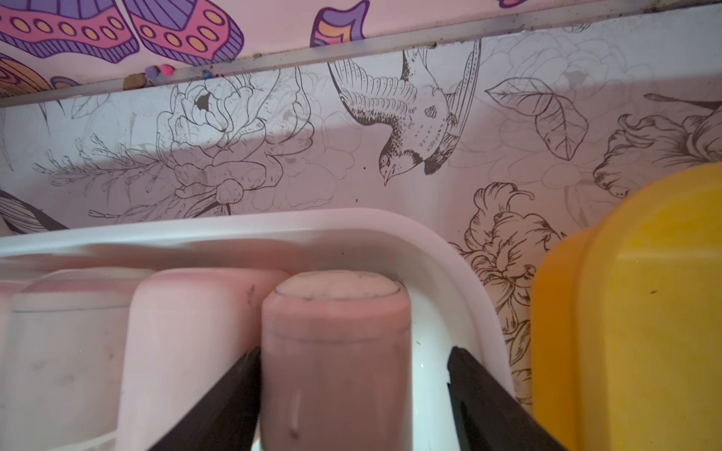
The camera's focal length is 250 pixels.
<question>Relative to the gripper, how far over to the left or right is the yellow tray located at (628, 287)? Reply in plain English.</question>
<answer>Roughly 0.14 metres right for the yellow tray.</answer>
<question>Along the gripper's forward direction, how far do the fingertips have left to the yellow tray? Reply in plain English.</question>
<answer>Approx. 0.04 metres.</answer>
